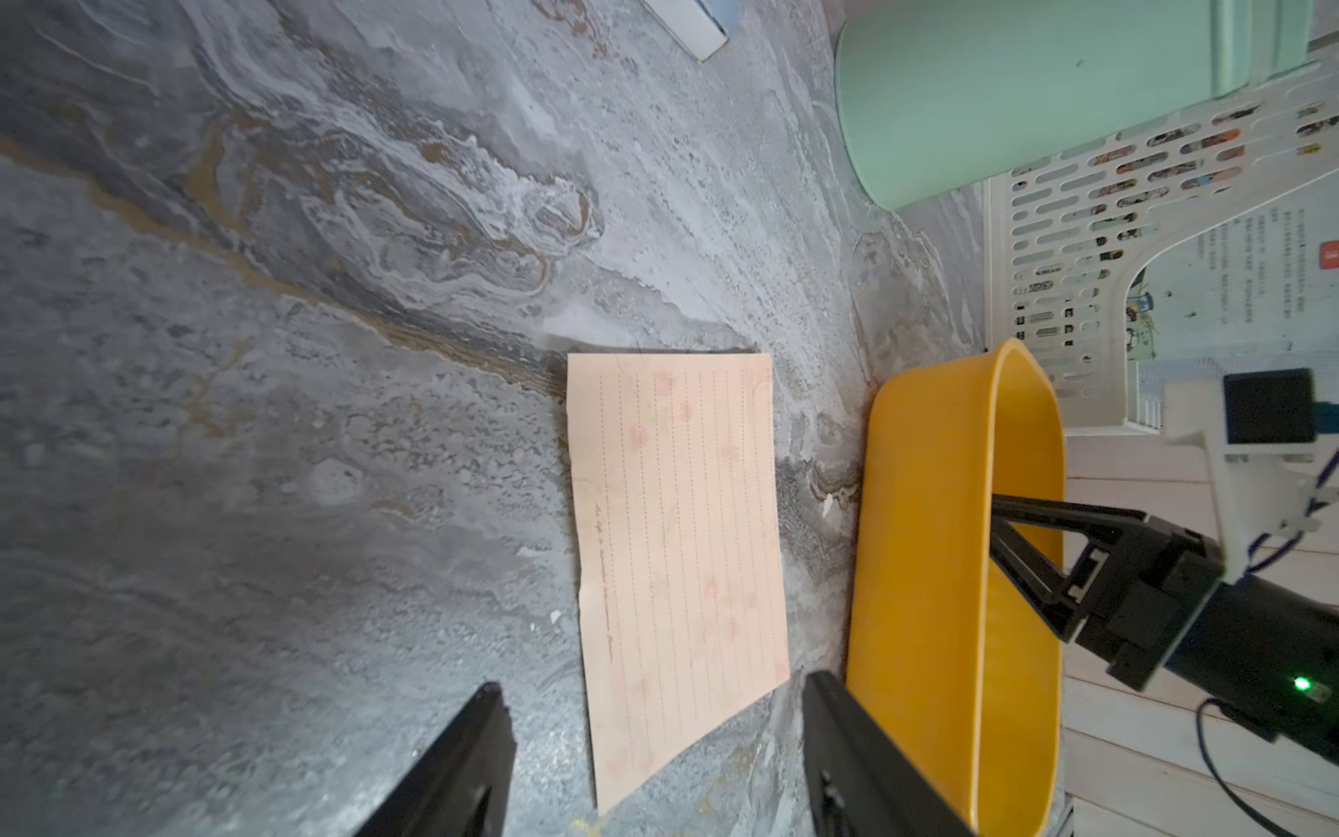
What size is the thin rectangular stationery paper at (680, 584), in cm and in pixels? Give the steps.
Actual size ~ 13.3 cm
Edge pixels: (667, 355), (690, 744)
Size in pixels = sqrt((690 - 667)**2 + (744 - 355)**2) = 390 px
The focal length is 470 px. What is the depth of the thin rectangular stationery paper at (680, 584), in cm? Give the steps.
Depth = focal length * actual size / size in pixels = 470 * 13.3 / 390 = 16.0 cm
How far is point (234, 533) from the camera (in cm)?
9.6
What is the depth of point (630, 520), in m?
0.157
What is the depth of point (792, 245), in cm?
22.5
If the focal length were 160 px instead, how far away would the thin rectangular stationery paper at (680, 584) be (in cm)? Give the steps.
Depth = focal length * actual size / size in pixels = 160 * 13.3 / 390 = 5.5 cm
